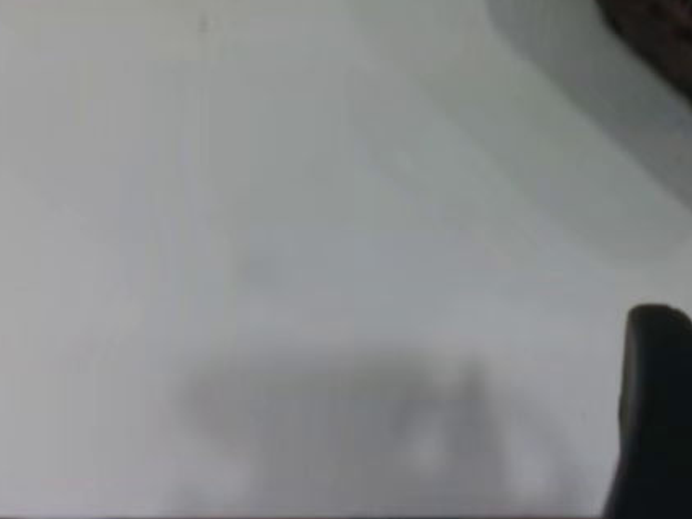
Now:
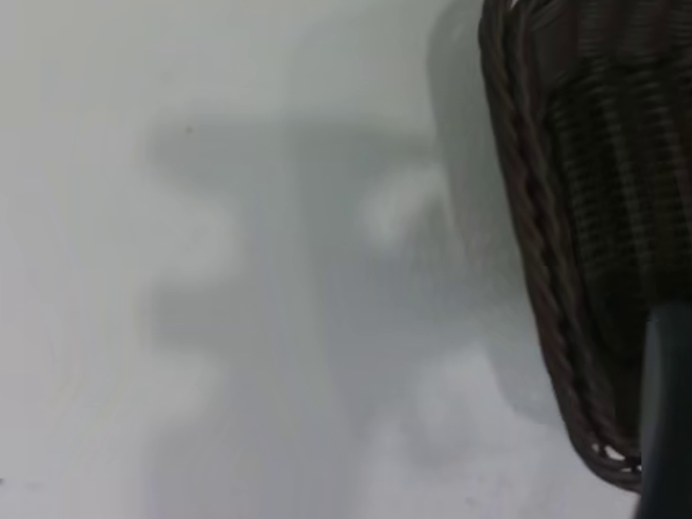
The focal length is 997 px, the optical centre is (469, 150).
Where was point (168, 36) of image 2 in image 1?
out of view
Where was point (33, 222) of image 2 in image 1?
out of view
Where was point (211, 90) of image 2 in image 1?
out of view
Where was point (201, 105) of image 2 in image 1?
out of view
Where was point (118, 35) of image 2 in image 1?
out of view
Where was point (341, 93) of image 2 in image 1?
out of view
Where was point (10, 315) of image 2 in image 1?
out of view
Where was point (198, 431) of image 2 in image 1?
out of view
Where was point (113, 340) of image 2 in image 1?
out of view
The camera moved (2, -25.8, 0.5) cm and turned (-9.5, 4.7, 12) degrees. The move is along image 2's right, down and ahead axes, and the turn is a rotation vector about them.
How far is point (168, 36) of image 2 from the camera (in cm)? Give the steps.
Same point in image 1: out of view, so can't triangulate
Estimated depth ≈ 44.1 cm
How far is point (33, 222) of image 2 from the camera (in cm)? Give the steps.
Same point in image 1: out of view, so can't triangulate
Estimated depth ≈ 42.8 cm
